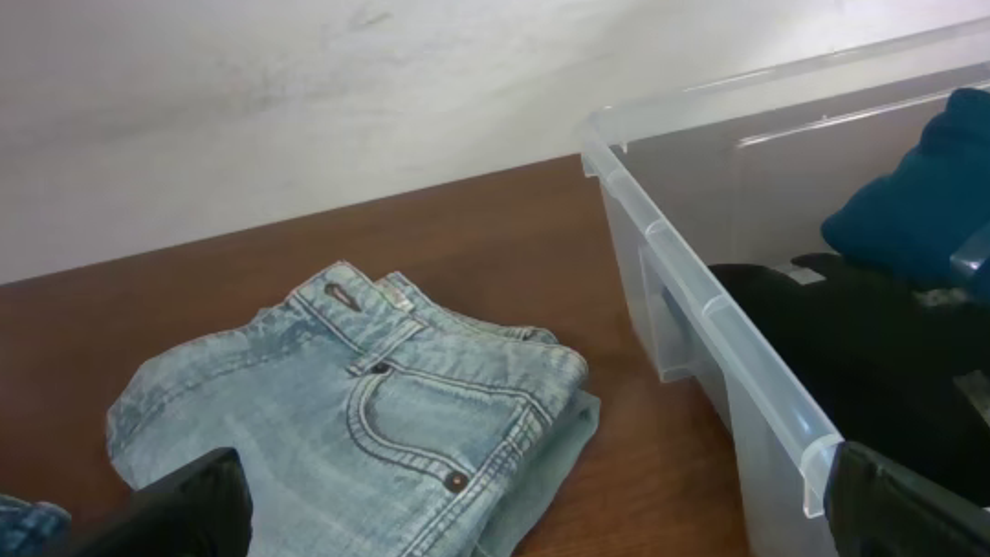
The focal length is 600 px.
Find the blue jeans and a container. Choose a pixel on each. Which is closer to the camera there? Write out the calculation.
Blue jeans: at (404, 415), depth ≈ 30.0 cm
Container: at (726, 162), depth ≈ 36.1 cm
Compare the depths: 30.0 < 36.1
Answer: blue jeans
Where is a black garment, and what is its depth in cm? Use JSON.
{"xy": [877, 349], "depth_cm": 24.3}
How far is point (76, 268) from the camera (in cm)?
61.6
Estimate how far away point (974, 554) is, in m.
0.064
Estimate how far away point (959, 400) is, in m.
0.217
